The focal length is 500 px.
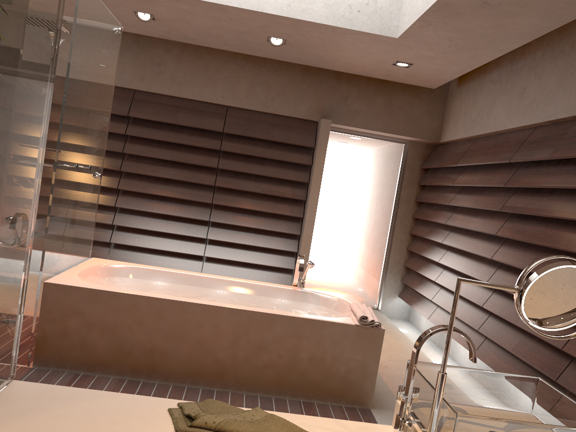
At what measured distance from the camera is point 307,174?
536 centimetres

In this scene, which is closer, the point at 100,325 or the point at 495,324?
the point at 100,325

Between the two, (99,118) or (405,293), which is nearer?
(99,118)

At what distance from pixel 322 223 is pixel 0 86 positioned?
4.80 meters

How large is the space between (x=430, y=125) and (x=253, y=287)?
294 cm

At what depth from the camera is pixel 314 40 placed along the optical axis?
4200mm

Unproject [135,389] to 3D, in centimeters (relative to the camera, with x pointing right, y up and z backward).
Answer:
(-85, -97, -278)

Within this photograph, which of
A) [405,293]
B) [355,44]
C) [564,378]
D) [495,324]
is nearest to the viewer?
[564,378]

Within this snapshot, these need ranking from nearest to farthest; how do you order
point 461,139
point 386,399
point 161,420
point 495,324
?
point 161,420 < point 386,399 < point 495,324 < point 461,139

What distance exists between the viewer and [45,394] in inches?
51.8

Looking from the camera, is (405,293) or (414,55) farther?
(405,293)

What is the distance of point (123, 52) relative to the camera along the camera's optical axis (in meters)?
5.15

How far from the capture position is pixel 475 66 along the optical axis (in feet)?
13.8

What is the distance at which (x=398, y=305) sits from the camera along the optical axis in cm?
584

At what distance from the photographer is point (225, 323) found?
292 centimetres

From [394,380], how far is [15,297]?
2897mm

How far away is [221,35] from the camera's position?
450cm

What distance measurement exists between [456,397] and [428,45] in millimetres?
3087

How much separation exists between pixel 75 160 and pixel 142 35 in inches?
102

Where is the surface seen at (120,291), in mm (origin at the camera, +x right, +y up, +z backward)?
(-969, -433, -2879)

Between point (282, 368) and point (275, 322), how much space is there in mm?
287

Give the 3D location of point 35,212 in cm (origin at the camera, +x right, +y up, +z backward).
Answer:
(-67, 1, -133)

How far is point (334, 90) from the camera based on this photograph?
5.35m
